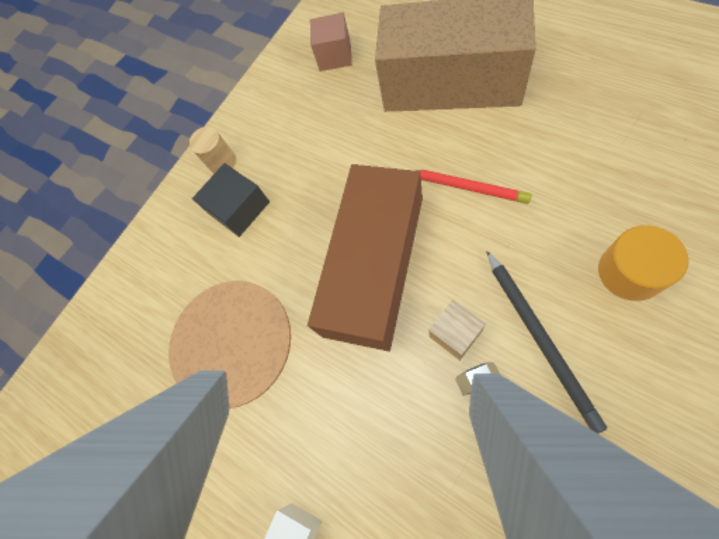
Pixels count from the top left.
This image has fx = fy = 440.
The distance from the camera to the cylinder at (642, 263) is 280 millimeters.
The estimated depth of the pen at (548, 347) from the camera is 294 millimeters.
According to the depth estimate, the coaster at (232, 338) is 342 millimeters from the camera.
